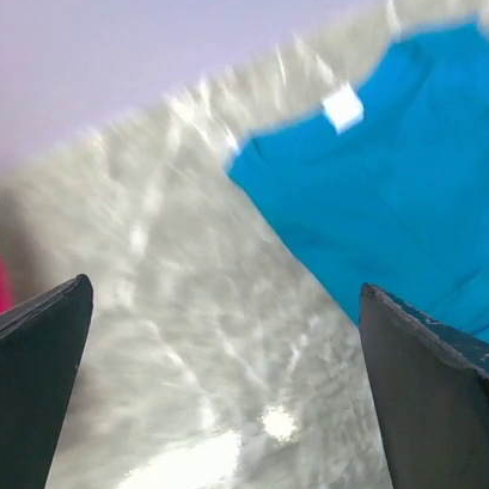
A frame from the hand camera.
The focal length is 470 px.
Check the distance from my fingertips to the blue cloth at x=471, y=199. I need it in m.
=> 0.242
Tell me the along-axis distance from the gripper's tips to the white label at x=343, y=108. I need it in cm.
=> 23.6
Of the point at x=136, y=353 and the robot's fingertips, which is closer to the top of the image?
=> the robot's fingertips
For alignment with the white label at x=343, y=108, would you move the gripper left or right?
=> right
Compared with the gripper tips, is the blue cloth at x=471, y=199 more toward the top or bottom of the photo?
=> top
